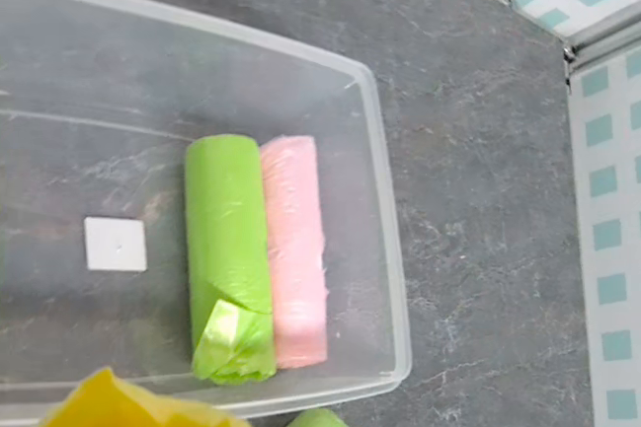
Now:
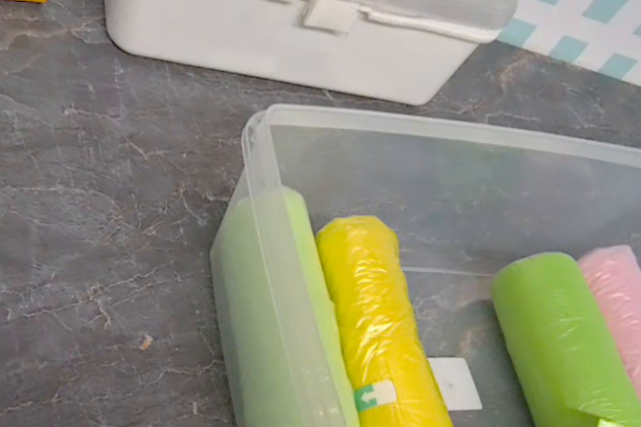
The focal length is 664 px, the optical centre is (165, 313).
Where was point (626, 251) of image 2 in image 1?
[308, 143]
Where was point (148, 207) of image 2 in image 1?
out of view
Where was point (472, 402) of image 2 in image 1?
[136, 263]
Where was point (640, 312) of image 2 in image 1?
[300, 201]
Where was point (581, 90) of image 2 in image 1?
out of view
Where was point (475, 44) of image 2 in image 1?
out of view
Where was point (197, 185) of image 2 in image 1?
out of view
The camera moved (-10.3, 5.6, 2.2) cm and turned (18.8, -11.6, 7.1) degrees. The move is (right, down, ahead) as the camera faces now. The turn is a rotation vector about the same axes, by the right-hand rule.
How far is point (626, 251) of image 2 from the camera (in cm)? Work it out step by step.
Match in image 1: (308, 143)
Lens distortion: small, but non-square pixels can throw off triangulation
Depth by eye ~ 40.1 cm
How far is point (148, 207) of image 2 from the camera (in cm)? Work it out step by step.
Match in image 1: out of view, so can't triangulate
Depth by eye ~ 37.6 cm
